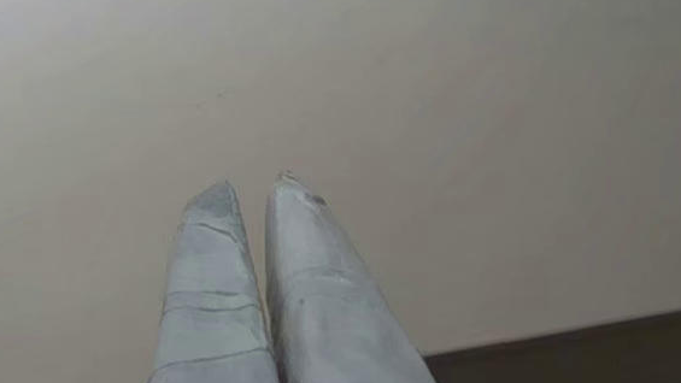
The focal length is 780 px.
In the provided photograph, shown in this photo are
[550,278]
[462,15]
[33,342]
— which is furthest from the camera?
[462,15]

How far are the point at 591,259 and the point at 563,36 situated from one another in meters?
0.11

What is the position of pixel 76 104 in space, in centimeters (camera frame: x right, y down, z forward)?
(-9.4, -3.1, 26.8)

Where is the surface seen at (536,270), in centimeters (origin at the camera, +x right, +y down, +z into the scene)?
(5.5, 2.3, 23.7)

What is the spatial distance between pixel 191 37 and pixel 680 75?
0.583 ft

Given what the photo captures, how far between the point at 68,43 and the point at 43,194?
0.258ft

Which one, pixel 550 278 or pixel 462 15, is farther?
pixel 462 15

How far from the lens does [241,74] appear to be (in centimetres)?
28.6

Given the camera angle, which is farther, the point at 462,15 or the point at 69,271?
the point at 462,15

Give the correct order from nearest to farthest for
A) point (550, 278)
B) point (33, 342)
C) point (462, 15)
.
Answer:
point (33, 342)
point (550, 278)
point (462, 15)

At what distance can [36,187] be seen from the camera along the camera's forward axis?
24.0 centimetres

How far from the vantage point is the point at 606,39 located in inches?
12.47

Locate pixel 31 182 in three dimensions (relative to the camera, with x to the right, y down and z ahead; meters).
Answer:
(-0.100, -0.003, 0.241)

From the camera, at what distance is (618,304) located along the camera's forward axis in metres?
0.23

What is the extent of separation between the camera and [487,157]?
26.8 centimetres

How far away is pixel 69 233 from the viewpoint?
0.749ft

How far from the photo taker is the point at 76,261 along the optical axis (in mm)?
222

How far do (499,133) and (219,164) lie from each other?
95 millimetres

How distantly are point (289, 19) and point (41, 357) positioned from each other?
170mm

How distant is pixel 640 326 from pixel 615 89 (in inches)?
3.88

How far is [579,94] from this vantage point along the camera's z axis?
0.962 ft

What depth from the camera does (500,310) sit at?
8.90 inches
